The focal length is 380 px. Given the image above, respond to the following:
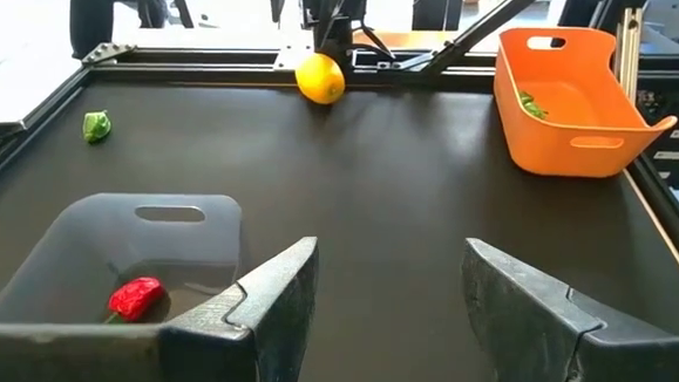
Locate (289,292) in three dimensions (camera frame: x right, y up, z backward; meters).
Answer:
(-0.010, -0.021, -0.077)

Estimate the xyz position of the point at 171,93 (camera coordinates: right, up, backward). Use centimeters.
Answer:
(-23.8, 13.9, -54.8)

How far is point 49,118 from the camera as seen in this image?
51.4 centimetres

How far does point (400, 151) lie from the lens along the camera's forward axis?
0.442 m

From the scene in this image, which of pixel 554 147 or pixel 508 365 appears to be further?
pixel 554 147

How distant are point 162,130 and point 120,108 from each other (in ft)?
0.296

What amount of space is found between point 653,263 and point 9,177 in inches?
26.36

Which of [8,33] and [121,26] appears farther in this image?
[8,33]

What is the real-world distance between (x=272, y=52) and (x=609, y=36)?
453 millimetres

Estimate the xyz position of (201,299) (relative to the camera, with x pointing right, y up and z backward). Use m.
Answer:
(-0.116, -0.092, -0.324)

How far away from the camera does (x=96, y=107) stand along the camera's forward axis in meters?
0.532

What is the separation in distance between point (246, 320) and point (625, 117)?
1.597ft

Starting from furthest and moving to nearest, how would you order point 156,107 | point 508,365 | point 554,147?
point 156,107
point 554,147
point 508,365

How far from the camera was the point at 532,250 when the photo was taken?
342 mm

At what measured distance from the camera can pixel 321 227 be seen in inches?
14.66

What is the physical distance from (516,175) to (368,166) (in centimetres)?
16.3

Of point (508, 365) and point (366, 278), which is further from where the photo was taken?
point (366, 278)

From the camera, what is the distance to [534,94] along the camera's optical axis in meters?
0.500

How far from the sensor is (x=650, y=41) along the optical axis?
1983 mm

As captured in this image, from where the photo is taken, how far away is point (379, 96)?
520 millimetres

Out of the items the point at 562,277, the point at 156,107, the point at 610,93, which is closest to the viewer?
the point at 562,277

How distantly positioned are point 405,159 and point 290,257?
35.6cm

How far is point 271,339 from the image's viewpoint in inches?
2.69
